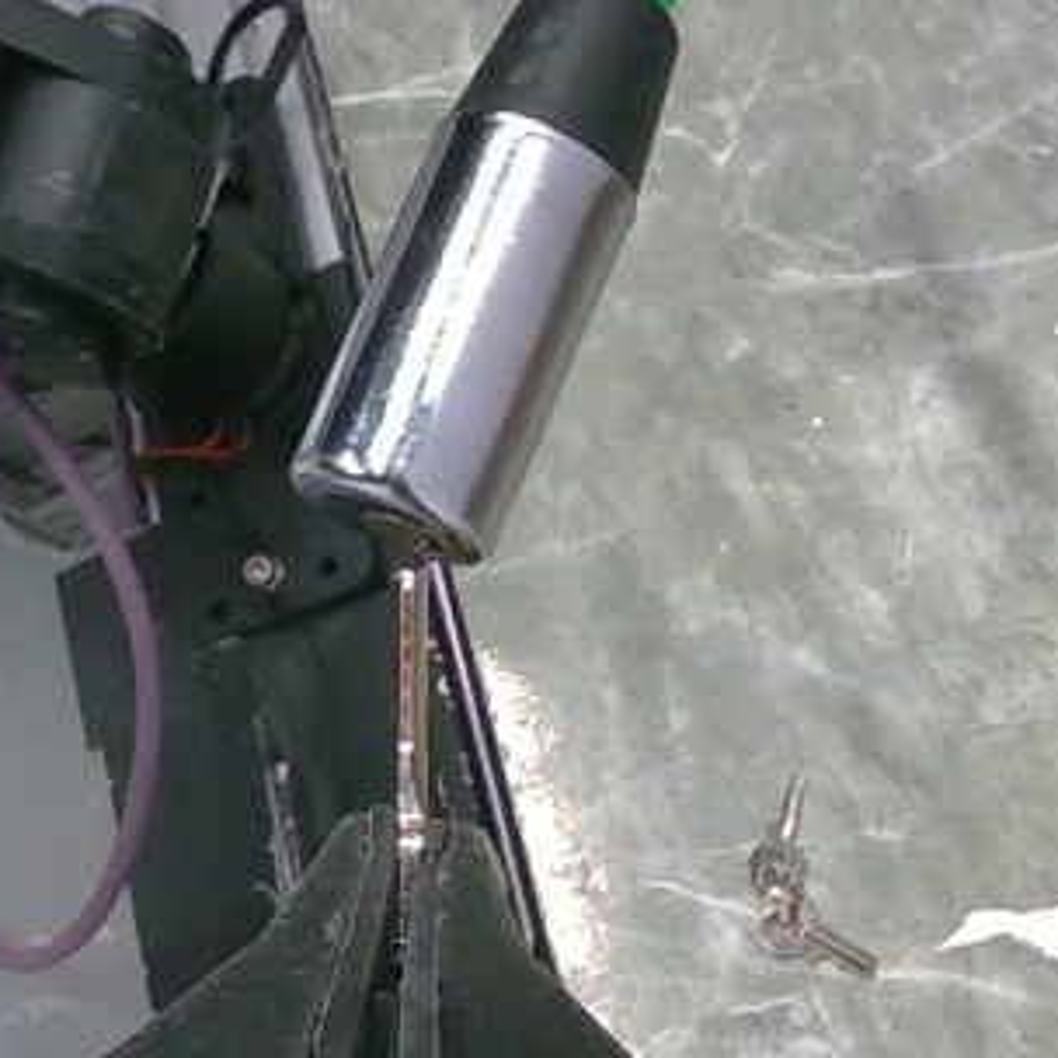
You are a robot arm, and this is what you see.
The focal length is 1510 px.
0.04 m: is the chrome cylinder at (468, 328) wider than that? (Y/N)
N
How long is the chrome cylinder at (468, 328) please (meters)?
roughly 0.04 m
